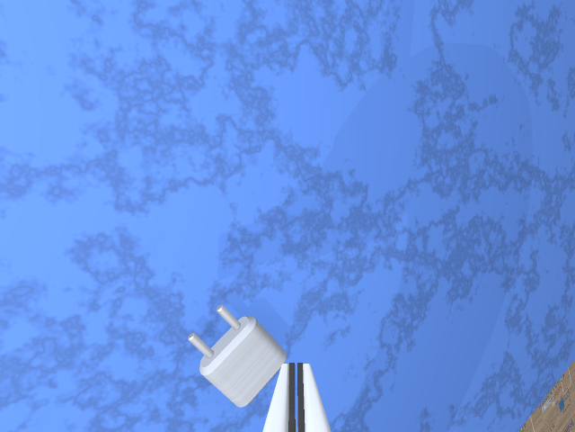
Prompt: Relative to my fingertips, how far to the side is the plug @ column 240, row 358? In cm, please. Round it.
Response: The arm's lateral step to align the jaws with the plug @ column 240, row 358 is 3 cm to the left.

Prompt: Relative to my fingertips, how far to the side is the spot at column 333, row 29? In cm, please. Round it.
Response: The arm's lateral step to align the jaws with the spot at column 333, row 29 is 2 cm to the right.

Prompt: Relative to my fingertips, how far to the side is the spot at column 331, row 40? In cm, please. Round it.
Response: The arm's lateral step to align the jaws with the spot at column 331, row 40 is 2 cm to the right.

